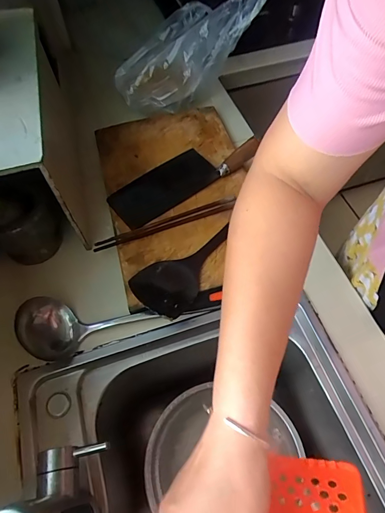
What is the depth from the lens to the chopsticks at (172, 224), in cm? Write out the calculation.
Opposite edges: (94, 247), (235, 201)
Actual size parallel to the image plane ≈ 24.9 cm
Size in the image = √((235 − 94)² + (247 − 201)²) = 148 px
Focal length ≈ 350 px
Depth = focal length × actual size / size in the image = 350 × 24.9 / 148 = 58.9 cm
